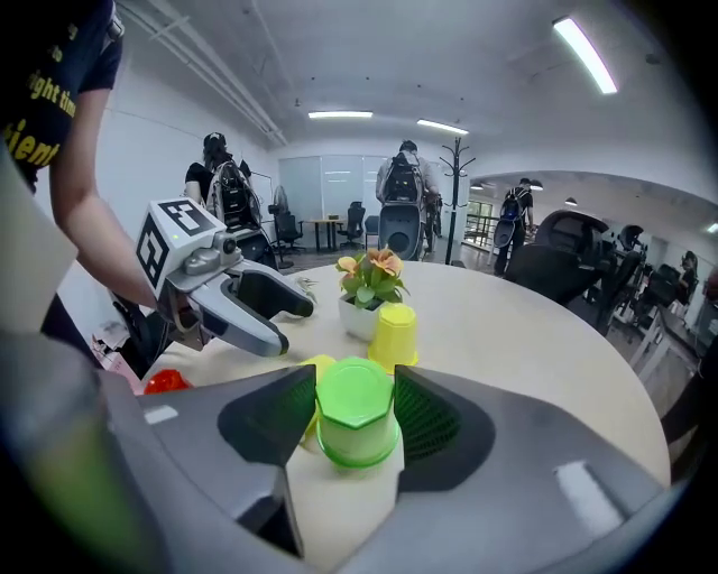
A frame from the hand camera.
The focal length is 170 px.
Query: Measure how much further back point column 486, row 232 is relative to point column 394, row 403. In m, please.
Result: 3.89 m
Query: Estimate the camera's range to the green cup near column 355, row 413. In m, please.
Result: 0.07 m
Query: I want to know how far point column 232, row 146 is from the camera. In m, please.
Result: 2.00 m
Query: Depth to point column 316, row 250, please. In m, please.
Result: 4.02 m
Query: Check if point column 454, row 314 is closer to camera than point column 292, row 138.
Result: yes
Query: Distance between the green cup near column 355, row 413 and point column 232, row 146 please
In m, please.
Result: 3.75 m
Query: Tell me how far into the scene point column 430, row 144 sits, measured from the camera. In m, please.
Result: 3.31 m
